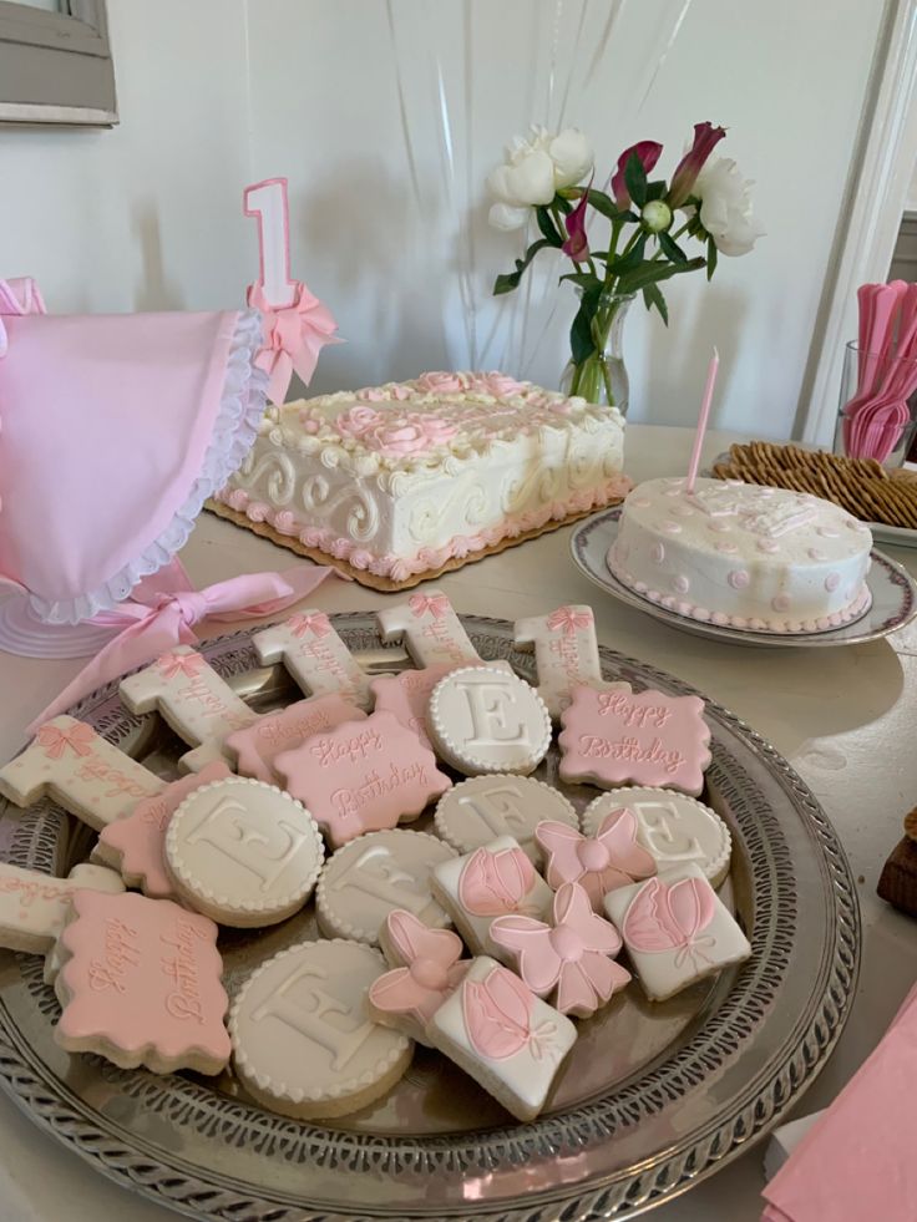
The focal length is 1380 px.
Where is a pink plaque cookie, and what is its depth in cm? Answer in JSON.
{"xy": [142, 984], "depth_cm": 59.0}
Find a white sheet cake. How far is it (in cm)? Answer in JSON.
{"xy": [426, 467], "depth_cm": 94.7}
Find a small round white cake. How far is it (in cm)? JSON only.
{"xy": [744, 554], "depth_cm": 85.7}
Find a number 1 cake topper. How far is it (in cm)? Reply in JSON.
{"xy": [284, 295], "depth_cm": 104.6}
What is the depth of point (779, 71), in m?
1.244
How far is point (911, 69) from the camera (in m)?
1.210
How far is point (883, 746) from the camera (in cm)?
80.5
